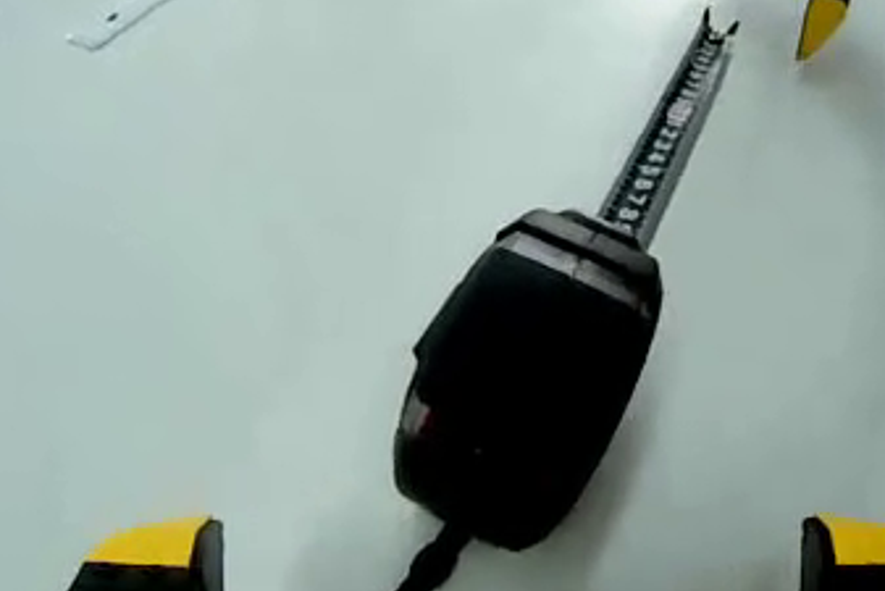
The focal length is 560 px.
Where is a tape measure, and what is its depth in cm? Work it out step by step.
Location: (529, 374)
Endpoints: (399, 413), (576, 501)
Size in pixels = √((576 - 399)² + (501 - 413)²) = 198 px
Physical size ≈ 4.1 cm
Distance from the camera = focal length · physical size / size in pixels = 560 · 4.1 / 198 = 11.6 cm
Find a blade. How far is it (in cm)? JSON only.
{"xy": [670, 130], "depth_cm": 26.8}
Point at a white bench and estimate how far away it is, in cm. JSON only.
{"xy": [95, 237], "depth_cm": 20.0}
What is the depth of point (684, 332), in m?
0.216
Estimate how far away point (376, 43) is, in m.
0.296
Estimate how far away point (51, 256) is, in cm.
19.1
